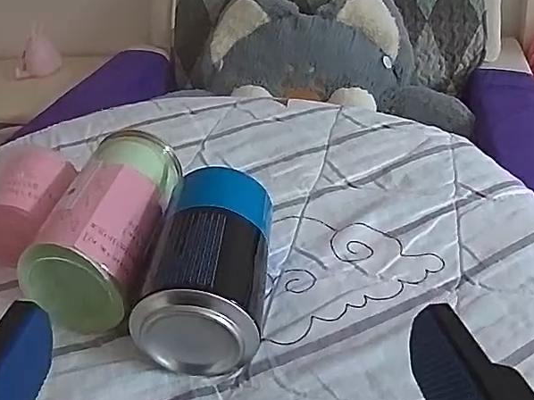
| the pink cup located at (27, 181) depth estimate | 14.1 inches. |
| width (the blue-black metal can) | 2.4 inches. |
